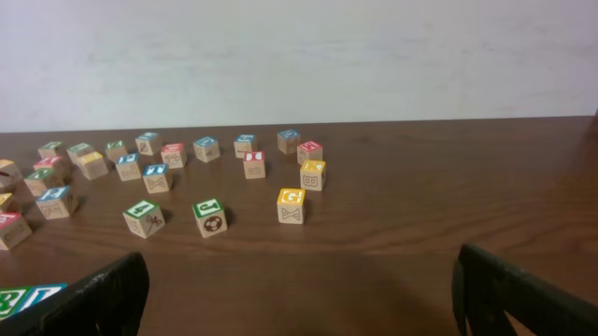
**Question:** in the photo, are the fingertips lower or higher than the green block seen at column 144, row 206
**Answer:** lower

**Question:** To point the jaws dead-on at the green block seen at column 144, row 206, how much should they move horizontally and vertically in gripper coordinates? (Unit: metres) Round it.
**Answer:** 0.18 metres left / 0.12 metres down

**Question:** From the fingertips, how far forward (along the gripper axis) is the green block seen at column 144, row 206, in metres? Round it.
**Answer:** around 0.23 metres

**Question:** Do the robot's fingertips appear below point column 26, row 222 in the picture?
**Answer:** yes

